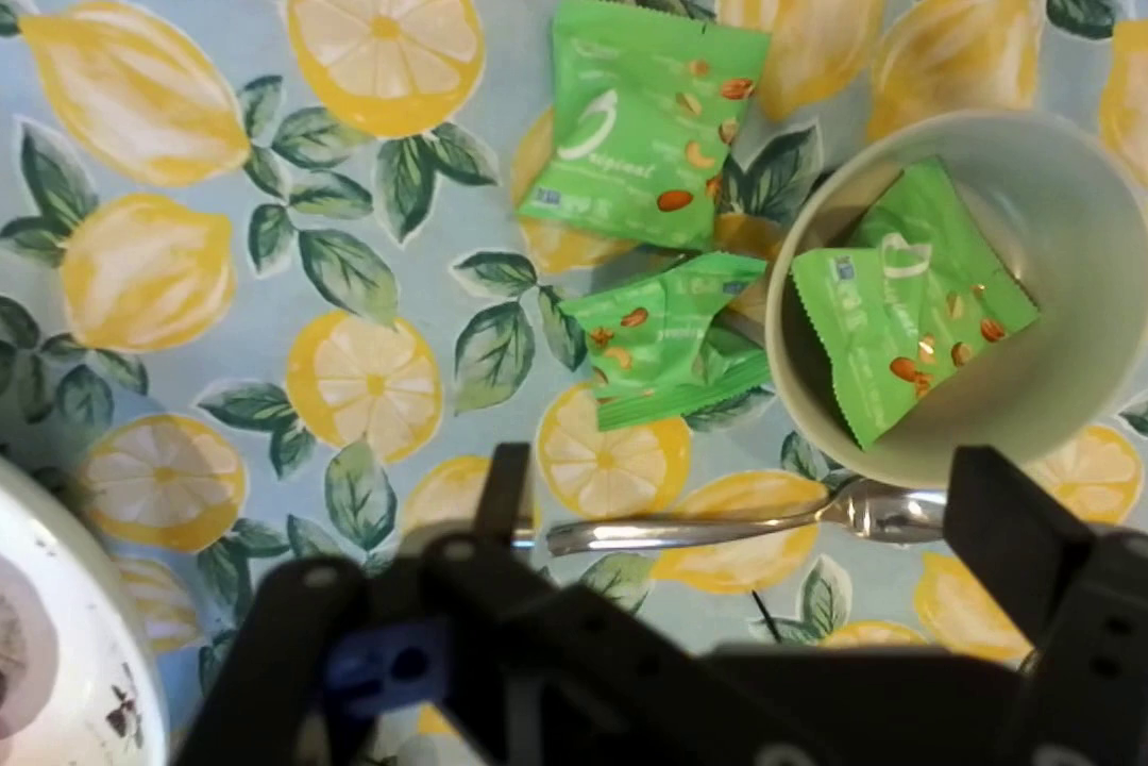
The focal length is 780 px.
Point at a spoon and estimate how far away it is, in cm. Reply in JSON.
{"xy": [890, 514], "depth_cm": 37.6}
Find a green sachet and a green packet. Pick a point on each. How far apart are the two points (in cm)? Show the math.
Green sachet: pixel (914, 299), depth ≈ 30.2 cm
Green packet: pixel (654, 70), depth ≈ 31.7 cm
Difference across the image ≈ 13.7 cm
Depth difference = 31.7 - 30.2 = 1.5 cm
Straight-line distance = √(difference across the image² + depth difference²) = √(13.7² + 1.5²) = 13.8 cm
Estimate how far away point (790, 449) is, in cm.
38.2
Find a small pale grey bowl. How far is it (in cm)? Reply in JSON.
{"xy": [1046, 189], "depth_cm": 30.3}
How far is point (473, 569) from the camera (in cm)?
11.1
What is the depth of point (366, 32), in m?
0.319
